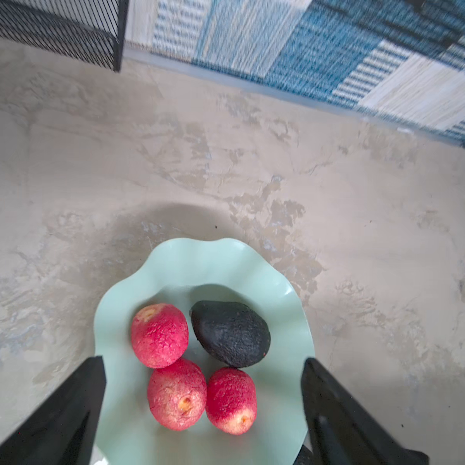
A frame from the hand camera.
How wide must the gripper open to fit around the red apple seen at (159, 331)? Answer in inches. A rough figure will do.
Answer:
2
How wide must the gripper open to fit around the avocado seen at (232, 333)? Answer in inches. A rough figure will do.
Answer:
3
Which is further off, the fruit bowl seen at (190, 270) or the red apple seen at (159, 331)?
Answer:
fruit bowl
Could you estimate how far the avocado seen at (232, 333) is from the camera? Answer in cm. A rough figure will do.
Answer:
26
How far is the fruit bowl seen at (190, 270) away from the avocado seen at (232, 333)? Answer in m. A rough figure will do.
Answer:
0.07
